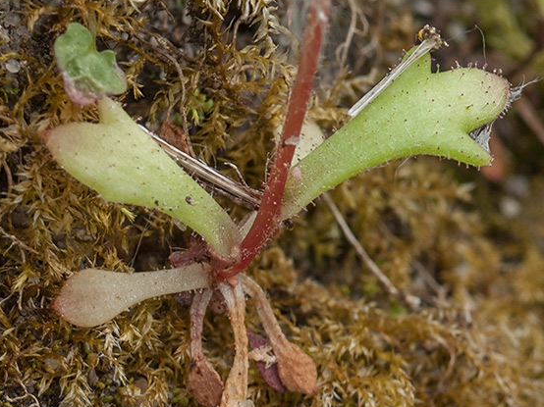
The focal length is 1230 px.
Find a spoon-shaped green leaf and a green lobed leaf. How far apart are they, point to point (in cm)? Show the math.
Spoon-shaped green leaf: pixel (138, 172), depth ≈ 4.9 cm
Green lobed leaf: pixel (404, 128), depth ≈ 5.2 cm
Gap across the image ≈ 1.1 cm
Depth gap = 5.2 − 4.9 = 0.3 cm
Straight-line distance = √(gap across the image² + depth gap²) = √(1.1² + 0.3²) = 1.1 cm
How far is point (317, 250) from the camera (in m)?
0.061
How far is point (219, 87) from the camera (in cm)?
5.6
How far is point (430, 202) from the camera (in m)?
0.066
